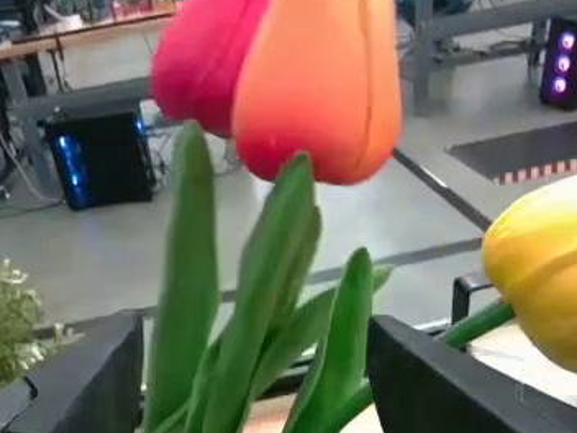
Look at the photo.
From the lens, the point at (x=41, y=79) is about 2.9 meters away.
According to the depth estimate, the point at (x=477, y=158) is 2.8 meters from the camera.
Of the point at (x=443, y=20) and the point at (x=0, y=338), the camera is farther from the point at (x=443, y=20).
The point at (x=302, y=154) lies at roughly 0.1 meters from the camera.
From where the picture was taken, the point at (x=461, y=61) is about 3.4 meters away.
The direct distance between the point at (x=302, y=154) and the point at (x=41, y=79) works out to 3.2 meters.
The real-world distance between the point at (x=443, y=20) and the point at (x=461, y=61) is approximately 0.3 meters.
